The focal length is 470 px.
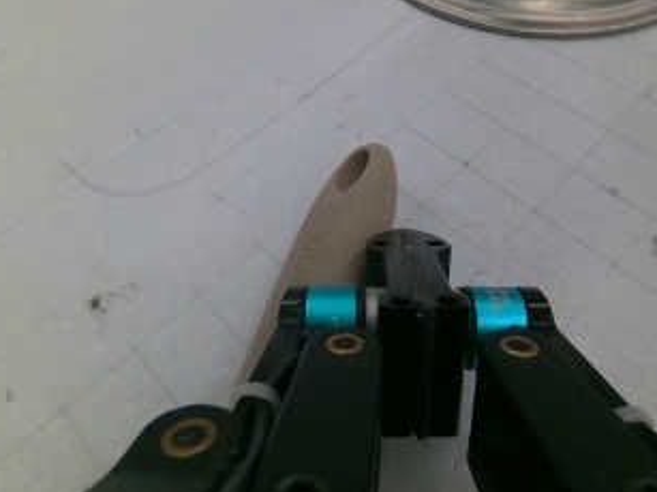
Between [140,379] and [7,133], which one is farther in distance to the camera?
[7,133]

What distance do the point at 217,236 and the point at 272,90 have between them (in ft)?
0.188

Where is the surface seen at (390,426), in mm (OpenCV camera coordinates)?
(10, 29, 74)

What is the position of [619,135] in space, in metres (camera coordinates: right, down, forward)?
(0.087, -0.033, 0.133)

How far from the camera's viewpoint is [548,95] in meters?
0.144

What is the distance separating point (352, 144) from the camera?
142 mm

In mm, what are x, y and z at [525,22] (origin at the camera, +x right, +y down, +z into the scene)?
(69, -78, 157)

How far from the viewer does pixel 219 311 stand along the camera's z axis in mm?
119

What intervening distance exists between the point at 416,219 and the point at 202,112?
0.080 meters

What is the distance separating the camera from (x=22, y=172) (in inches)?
5.90

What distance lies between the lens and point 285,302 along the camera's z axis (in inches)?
3.10

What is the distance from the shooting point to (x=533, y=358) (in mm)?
62

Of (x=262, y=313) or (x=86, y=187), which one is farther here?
(x=86, y=187)

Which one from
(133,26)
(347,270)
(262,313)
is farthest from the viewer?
(133,26)

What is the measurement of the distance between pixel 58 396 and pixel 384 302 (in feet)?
0.285

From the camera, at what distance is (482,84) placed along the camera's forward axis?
149mm

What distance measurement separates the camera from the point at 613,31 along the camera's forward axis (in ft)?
0.503

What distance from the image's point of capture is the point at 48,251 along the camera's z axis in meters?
0.133

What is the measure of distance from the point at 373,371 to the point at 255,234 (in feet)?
0.251

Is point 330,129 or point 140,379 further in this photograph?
point 330,129

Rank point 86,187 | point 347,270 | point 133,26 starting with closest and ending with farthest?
point 347,270, point 86,187, point 133,26

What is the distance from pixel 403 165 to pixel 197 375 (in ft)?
0.261

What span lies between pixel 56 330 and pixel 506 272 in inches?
4.51
